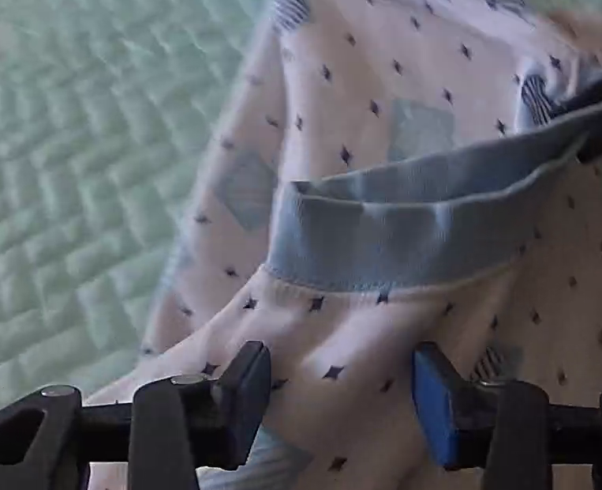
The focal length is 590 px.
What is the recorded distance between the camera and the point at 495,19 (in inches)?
9.08

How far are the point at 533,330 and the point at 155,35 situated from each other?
0.219 meters

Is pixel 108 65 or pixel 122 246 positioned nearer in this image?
pixel 122 246

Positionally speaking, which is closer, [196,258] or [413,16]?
[196,258]

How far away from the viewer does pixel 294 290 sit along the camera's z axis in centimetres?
15.9

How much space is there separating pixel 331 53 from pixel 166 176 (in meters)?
0.085

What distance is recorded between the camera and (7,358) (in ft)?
0.658

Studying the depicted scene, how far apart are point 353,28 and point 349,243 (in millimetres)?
126

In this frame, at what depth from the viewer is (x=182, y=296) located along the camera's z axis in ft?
0.663

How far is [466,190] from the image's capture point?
0.160m

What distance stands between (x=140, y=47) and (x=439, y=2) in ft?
0.471

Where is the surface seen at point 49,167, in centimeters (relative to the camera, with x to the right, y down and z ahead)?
(-11.1, -3.2, 24.1)

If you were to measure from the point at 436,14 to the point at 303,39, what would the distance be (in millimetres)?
62

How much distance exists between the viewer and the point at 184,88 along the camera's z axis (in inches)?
10.00

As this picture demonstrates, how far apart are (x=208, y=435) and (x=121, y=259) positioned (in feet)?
0.436

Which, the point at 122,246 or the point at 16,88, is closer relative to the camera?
the point at 122,246

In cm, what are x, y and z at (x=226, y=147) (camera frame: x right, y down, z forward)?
(-2.9, -3.8, 22.7)

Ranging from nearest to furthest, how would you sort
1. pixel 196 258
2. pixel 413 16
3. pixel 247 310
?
pixel 247 310
pixel 196 258
pixel 413 16

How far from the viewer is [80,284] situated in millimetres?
214

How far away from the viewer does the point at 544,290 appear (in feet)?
0.640

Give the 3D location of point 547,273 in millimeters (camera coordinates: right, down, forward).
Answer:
(88, 11, 198)

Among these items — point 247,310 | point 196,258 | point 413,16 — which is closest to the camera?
point 247,310

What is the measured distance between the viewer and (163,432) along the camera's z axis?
0.284ft
